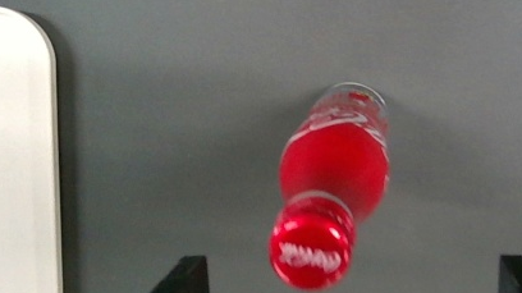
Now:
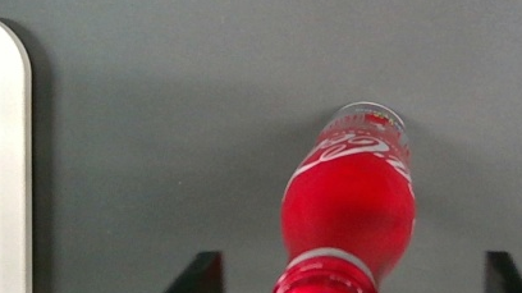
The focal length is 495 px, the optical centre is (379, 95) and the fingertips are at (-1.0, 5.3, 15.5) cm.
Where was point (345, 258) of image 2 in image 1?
[330, 198]
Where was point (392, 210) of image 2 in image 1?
[367, 168]
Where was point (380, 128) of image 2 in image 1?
[361, 104]
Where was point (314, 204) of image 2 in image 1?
[304, 163]
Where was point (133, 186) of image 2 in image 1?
[148, 159]
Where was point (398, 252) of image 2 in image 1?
[374, 202]
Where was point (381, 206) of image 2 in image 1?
[358, 165]
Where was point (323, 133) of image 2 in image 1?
[312, 109]
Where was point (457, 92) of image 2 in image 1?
[430, 73]
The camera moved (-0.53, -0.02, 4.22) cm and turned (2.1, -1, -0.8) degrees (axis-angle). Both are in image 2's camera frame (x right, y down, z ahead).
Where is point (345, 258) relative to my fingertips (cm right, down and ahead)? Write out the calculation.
In image 1: (330, 198)
Lens distortion: small
Without the rotation = (330, 198) rotated by (-2.1, 1, 0.8) degrees = (337, 216)
Shift in y = 216 - 258 = -42 px
Pixels from centre = 216 - 95 = 121 px
Depth = (focal length * move down - pixels from centre * move ahead) / shift = (495 * (-0.02) - 121 * 4.22) / (-42) = (-9.9 - 510.62) / (-42) = -520.52 / (-42) = 12.4 cm
Right of the camera = (x - centre x) * depth / focal length = (345 - 379) * 12.4 / 495 = -0.9 cm
Down from the camera = (y - centre y) * depth / focal length = (258 - 95) * 12.4 / 495 = 4.1 cm
Offset = (right, down, depth) - fingertips = (-0.9, 4.1, 12.4) - (-1.0, 5.3, 15.5) = (0.1, -1.2, -3.1) cm
Is that point where the fingertips would close? maybe
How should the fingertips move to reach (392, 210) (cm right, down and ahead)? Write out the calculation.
In image 1: (367, 168)
Lens distortion: small
Without the rotation = (367, 168) rotated by (-2.1, 1, 0.8) degrees = (374, 187)
Shift in y = 187 - 210 = -23 px
Pixels from centre = 187 - 95 = 92 px
Depth = (focal length * move down - pixels from centre * move ahead) / shift = (495 * (-0.02) - 92 * 4.22) / (-23) = (-9.9 - 388.24) / (-23) = -398.14 / (-23) = 17.3 cm
Right of the camera = (x - centre x) * depth / focal length = (392 - 379) * 17.3 / 495 = 0.5 cm
Down from the camera = (y - centre y) * depth / focal length = (210 - 95) * 17.3 / 495 = 4.0 cm
Offset = (right, down, depth) - fingertips = (0.5, 4.0, 17.3) - (-1.0, 5.3, 15.5) = (1.5, -1.3, 1.8) cm
Is that point where the fingertips would close? no
